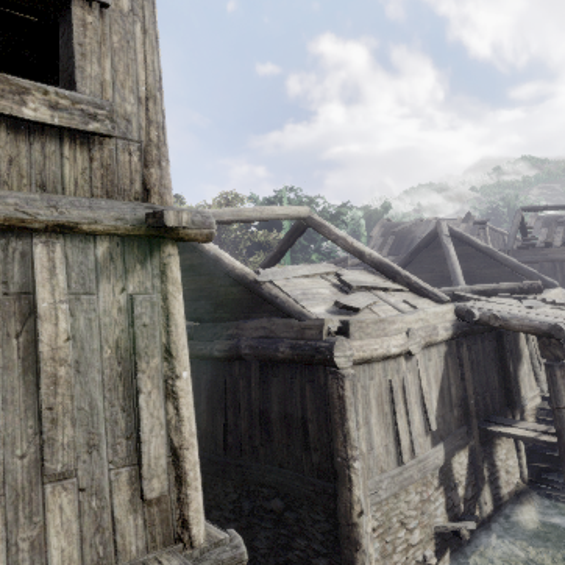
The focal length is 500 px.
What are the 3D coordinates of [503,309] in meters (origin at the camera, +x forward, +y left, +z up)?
(12.69, -5.42, -0.59)

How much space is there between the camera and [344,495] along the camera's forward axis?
9.05 meters

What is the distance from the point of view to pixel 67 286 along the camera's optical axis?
3833 millimetres

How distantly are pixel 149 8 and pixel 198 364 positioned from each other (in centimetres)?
904

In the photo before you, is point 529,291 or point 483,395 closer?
point 483,395

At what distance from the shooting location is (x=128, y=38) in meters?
4.34

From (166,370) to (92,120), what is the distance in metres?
2.20

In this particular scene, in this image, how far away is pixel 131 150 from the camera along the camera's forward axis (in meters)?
4.30

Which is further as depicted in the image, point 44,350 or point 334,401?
point 334,401

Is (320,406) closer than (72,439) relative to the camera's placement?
No

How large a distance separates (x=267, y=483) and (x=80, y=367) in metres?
7.44

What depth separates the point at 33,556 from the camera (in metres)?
3.59

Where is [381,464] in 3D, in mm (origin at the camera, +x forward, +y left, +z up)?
(10068, -1863, -3384)

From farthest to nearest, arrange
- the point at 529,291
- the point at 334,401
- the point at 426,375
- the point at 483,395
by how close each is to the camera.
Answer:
the point at 529,291 > the point at 483,395 > the point at 426,375 > the point at 334,401

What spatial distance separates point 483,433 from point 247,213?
829 cm

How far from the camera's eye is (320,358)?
9527 millimetres

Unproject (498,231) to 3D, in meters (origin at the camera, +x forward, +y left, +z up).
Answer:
(49.74, -21.21, 5.27)

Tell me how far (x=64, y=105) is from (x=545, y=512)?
1493 centimetres

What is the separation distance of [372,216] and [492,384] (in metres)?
41.7

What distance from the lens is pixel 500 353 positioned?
1456cm

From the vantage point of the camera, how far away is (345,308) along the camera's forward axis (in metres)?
10.3

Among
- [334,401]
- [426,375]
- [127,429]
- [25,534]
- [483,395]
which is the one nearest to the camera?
[25,534]

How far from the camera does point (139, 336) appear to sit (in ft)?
13.6
